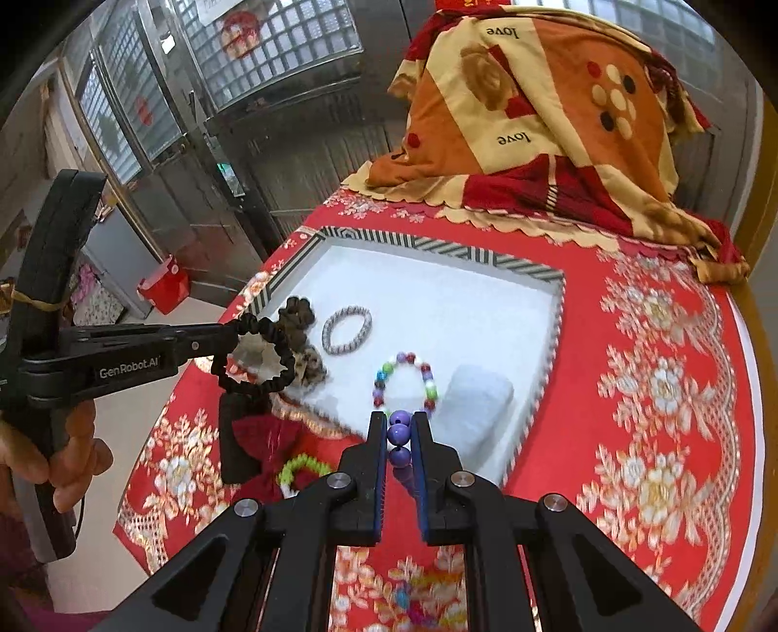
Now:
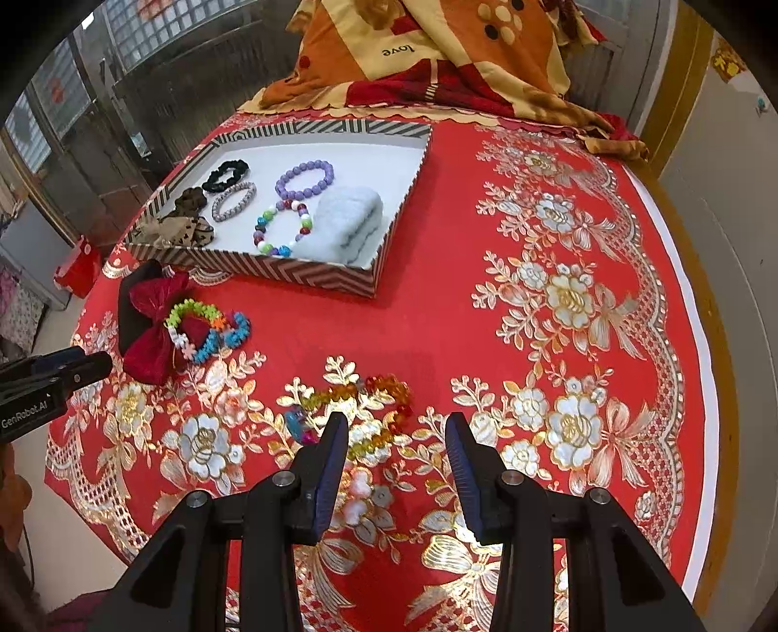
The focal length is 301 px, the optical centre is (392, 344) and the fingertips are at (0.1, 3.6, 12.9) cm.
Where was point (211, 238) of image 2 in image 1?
[324, 378]
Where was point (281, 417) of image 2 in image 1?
[390, 585]
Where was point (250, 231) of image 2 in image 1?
[368, 382]
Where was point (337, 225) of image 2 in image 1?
[470, 433]
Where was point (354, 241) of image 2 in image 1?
[483, 442]
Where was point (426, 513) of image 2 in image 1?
out of view
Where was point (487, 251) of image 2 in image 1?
[600, 445]
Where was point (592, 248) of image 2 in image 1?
[690, 429]
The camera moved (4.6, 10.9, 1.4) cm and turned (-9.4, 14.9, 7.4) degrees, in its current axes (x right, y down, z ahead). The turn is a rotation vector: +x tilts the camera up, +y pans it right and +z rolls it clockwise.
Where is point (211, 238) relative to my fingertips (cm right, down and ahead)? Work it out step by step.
In image 1: (324, 378)
Lens distortion: too large to triangulate
Depth by eye ≈ 25.4 cm
Right of the camera ≈ -18.5 cm
Down from the camera ≈ -10.9 cm
Offset = (right, down, depth) - fingertips = (-18.5, -10.9, 25.4) - (0.1, 3.6, 12.9) = (-18.6, -14.5, 12.5) cm
Would closing now pinch that exact spot? no
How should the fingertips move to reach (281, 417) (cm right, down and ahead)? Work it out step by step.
In image 1: (390, 585)
Lens distortion: too large to triangulate
Depth by eye ≈ 18.9 cm
Right of the camera ≈ -7.4 cm
Down from the camera ≈ 4.9 cm
Offset = (right, down, depth) - fingertips = (-7.4, 4.9, 18.9) - (0.1, 3.6, 12.9) = (-7.5, 1.3, 6.0) cm
Would closing now pinch that exact spot? no
